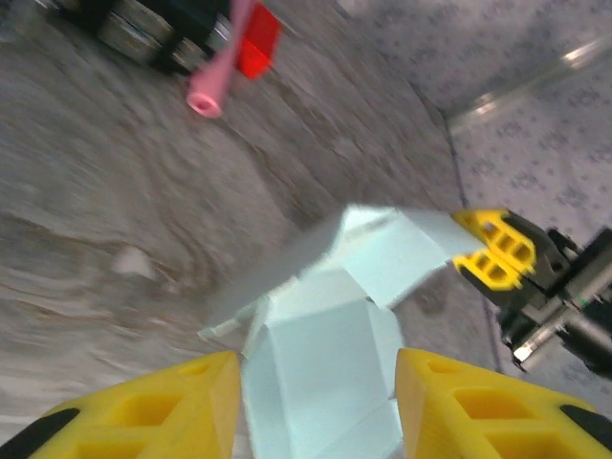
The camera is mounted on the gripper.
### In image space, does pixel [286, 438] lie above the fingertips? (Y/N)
N

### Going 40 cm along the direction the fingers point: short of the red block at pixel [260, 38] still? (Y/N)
N

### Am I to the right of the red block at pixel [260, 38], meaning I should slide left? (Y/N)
Y

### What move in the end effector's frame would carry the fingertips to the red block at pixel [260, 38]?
left: 4.9 cm, up: 8.2 cm and forward: 29.8 cm

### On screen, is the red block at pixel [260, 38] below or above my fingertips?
above

